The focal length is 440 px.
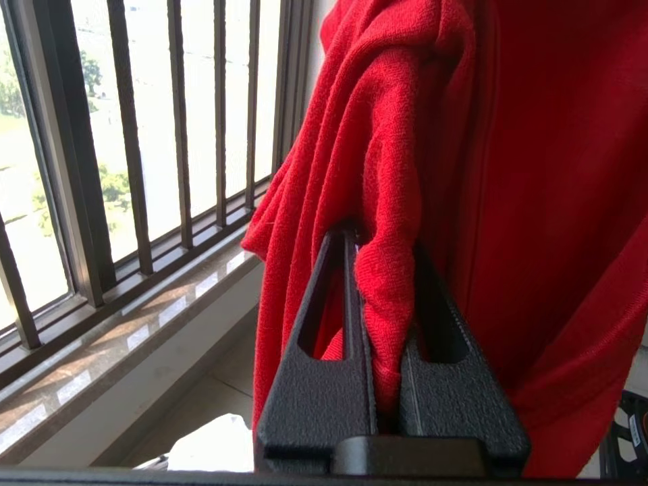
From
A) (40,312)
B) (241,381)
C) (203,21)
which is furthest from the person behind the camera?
(241,381)

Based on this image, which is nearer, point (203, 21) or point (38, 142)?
point (38, 142)

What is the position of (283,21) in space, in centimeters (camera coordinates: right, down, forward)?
(-11.3, -60.8, 120.8)

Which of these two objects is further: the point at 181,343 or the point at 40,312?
the point at 181,343

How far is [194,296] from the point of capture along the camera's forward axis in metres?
1.012

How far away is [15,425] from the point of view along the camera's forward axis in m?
0.686

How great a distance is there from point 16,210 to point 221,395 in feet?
2.090

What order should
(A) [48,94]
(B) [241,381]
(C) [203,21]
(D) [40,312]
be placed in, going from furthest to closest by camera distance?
(B) [241,381]
(C) [203,21]
(D) [40,312]
(A) [48,94]

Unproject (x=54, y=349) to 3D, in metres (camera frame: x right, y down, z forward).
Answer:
(-0.481, 0.190, 0.779)

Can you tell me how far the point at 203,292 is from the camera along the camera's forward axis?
3.357 feet

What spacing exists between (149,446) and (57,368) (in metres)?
0.314

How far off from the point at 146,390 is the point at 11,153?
0.538 m

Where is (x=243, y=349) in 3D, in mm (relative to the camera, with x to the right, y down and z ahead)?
(-235, 311, 1269)

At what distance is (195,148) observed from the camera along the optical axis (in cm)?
106.2

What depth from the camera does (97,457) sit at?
34.27 inches

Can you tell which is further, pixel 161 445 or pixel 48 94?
pixel 161 445

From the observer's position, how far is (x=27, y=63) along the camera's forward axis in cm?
68.9

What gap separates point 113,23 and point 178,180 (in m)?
0.340

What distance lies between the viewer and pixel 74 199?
0.771 meters

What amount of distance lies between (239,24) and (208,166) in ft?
1.159

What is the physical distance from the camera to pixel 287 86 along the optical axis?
51.22 inches

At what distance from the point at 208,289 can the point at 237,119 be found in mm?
464

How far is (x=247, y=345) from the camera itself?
4.234 ft
